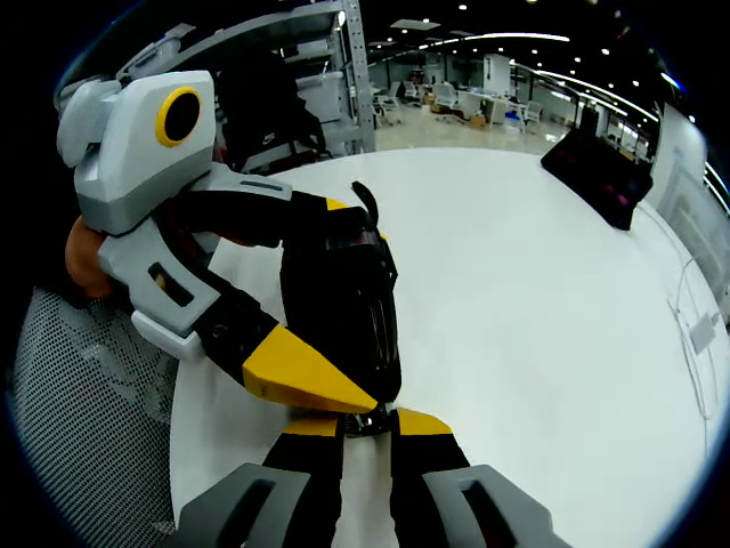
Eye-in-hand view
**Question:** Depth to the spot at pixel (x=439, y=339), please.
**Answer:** 15.3 cm

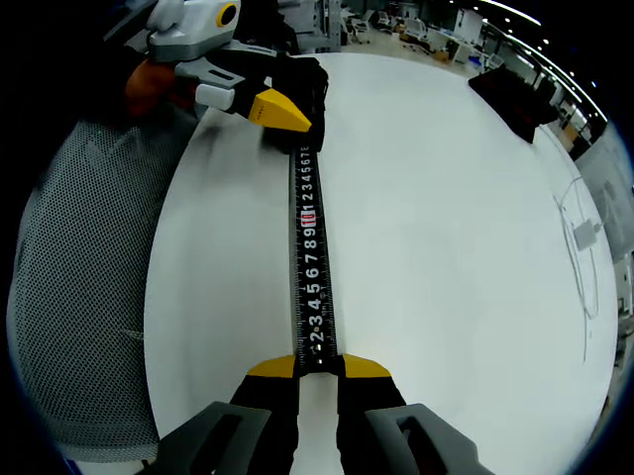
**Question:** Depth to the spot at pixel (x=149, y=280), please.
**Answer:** 14.9 cm

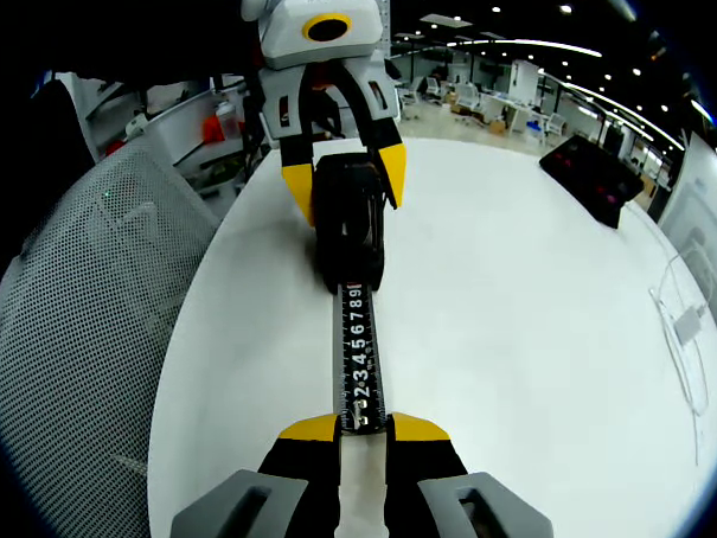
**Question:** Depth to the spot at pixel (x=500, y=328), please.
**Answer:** 15.4 cm

